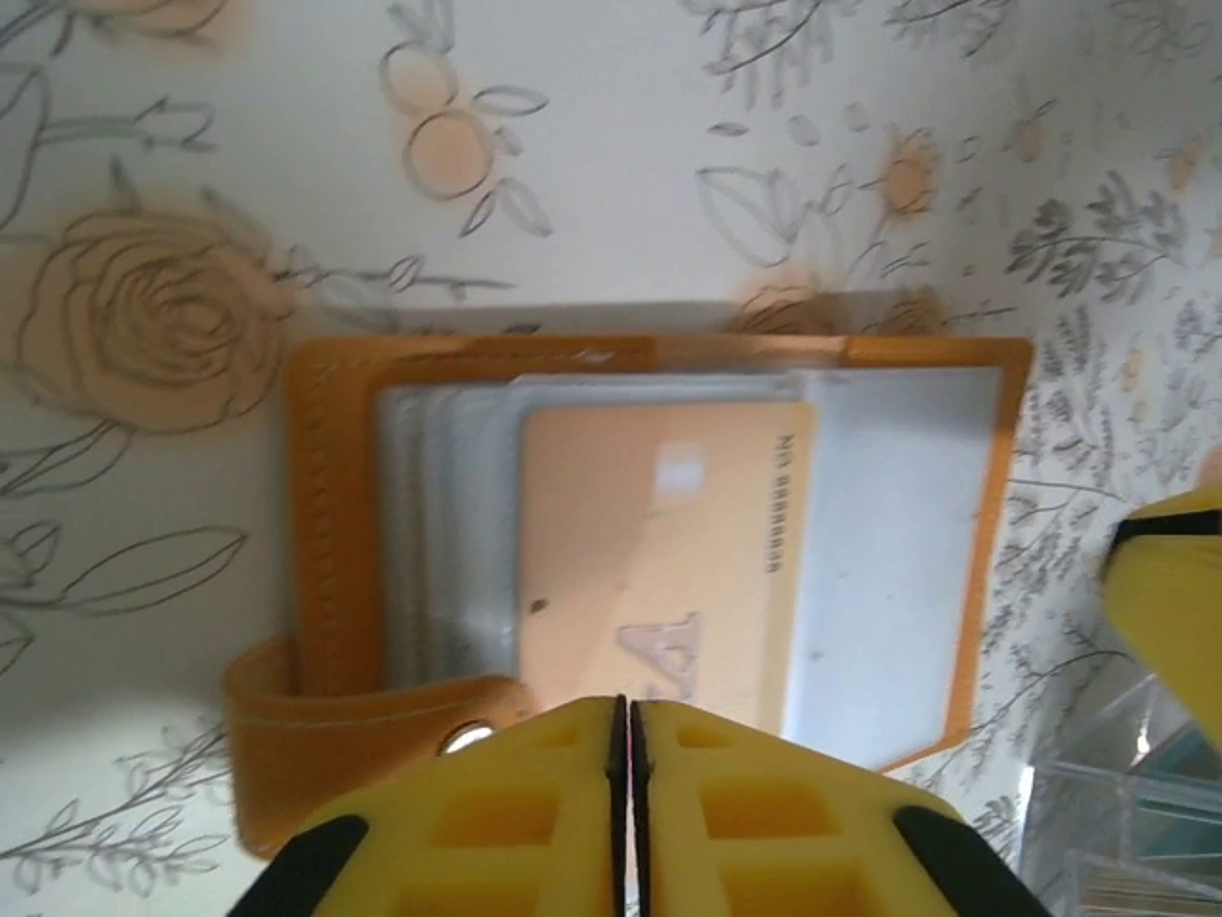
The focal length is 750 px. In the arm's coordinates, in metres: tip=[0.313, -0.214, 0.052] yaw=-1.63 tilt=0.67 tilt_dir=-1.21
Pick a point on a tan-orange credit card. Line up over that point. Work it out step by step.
Tan-orange credit card: pixel (650, 554)
Going straight down, the gripper lands at: (537, 661)
Error right in the image ≈ 0.019 m
Error up in the image ≈ 0.013 m
Image right, in the arm's axes = (cos(yaw), sin(yaw)) = (cos(-1.63), sin(-1.63)) = (-0.059, -0.998)
Image up, in the arm's axes = (-sin(yaw), cos(yaw)) = (0.998, -0.059)
Move = error right × image right + error up × image up = 0.019 × (-0.059, -0.998) + 0.013 × (0.998, -0.059) = (0.012, -0.020) m
Target = tip + move = (0.313, -0.214) + (0.012, -0.020) = (0.325, -0.234) m
Distance to move = √(0.012² + (-0.020)²) = 0.023 m
Lined up to begin with (within 0.02 m)? 0.023 ≥ 0.02, so no
